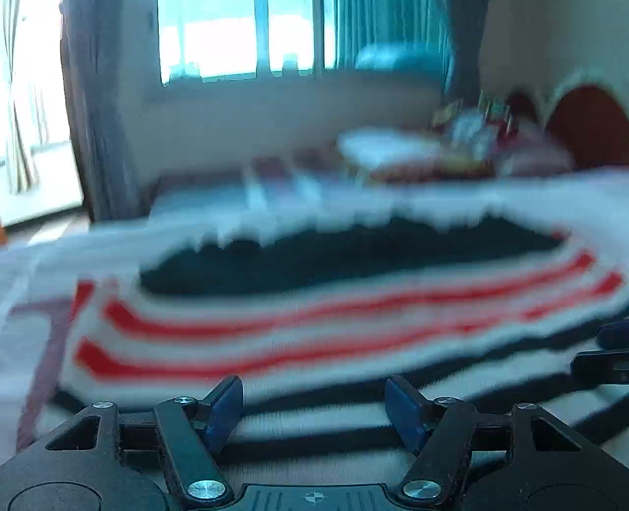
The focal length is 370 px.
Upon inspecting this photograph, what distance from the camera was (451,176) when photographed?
1.277m

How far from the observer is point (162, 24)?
1.416 meters

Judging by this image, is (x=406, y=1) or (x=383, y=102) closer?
(x=383, y=102)

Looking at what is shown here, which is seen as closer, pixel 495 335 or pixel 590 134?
pixel 495 335

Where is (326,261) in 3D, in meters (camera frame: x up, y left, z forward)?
(-0.005, -0.010, 0.295)

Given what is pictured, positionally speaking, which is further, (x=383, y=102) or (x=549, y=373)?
(x=383, y=102)

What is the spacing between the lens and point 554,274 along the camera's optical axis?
269 millimetres

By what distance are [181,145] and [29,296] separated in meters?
1.531

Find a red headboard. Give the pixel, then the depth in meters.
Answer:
[595,128], 1.294 meters

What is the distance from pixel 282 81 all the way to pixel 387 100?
56.8 cm

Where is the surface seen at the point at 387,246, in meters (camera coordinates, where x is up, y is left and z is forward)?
(0.008, -0.064, 0.317)

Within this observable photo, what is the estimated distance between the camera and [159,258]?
306mm

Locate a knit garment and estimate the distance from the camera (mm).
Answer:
(339, 329), 213 mm

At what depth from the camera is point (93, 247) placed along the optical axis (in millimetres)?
343

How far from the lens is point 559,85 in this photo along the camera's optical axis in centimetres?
144.6

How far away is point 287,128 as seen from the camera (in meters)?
1.762

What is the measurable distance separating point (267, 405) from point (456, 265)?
194 millimetres

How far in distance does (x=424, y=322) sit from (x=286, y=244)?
14.7cm

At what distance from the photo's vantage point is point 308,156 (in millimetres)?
1825
